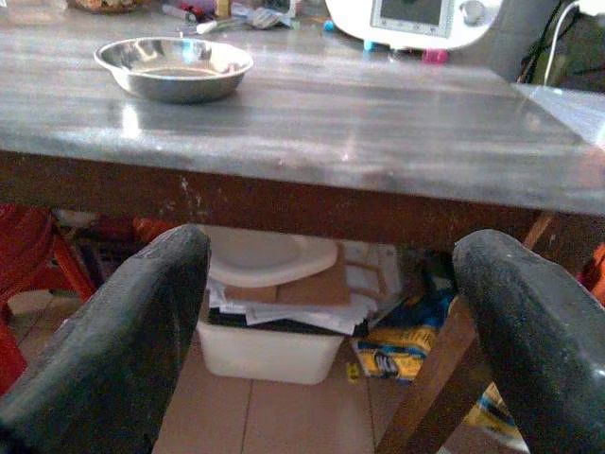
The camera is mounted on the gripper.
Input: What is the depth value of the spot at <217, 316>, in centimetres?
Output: The spot at <217, 316> sits about 76.5 centimetres away.
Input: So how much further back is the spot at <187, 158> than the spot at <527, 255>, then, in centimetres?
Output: Something like 19.7 centimetres.
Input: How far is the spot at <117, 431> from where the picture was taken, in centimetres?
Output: Somewhere near 5.9 centimetres.
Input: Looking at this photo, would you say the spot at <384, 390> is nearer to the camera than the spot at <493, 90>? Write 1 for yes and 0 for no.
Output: 0
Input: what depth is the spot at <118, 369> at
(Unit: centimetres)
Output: 5.9 centimetres.
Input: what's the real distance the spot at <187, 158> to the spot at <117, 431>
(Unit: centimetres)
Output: approx 23.8 centimetres
